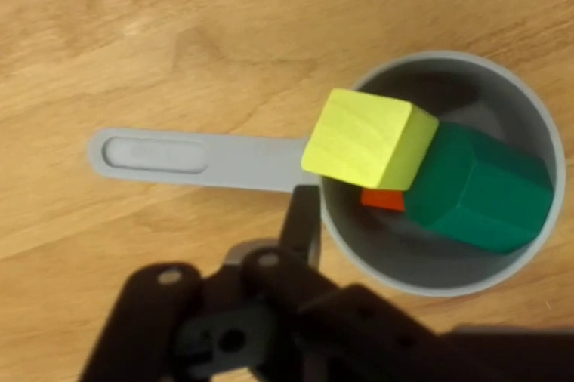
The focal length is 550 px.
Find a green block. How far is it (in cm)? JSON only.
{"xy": [477, 198], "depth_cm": 17.7}
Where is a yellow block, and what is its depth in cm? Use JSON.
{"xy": [373, 132], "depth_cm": 17.6}
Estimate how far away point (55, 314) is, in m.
0.266
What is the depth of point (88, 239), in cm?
26.3
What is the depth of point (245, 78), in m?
0.254
